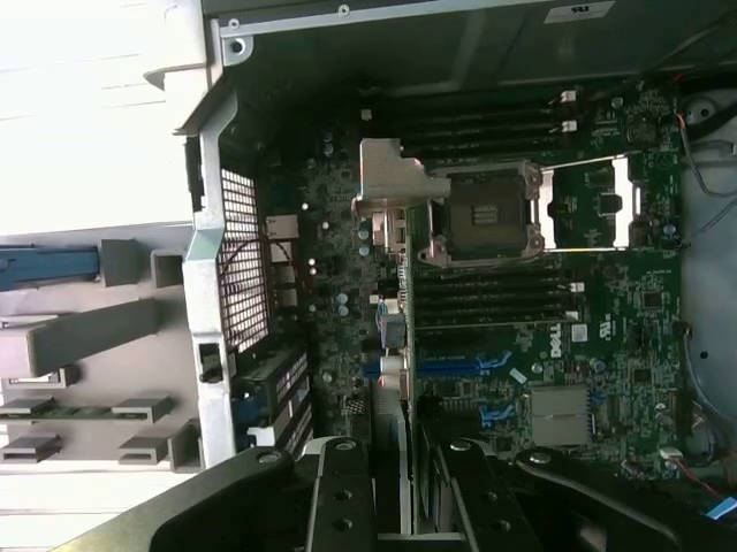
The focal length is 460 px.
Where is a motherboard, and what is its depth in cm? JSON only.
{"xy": [523, 286], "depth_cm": 34.3}
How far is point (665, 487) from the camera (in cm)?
34.4
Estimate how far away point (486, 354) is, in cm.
35.3
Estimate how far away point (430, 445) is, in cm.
11.3
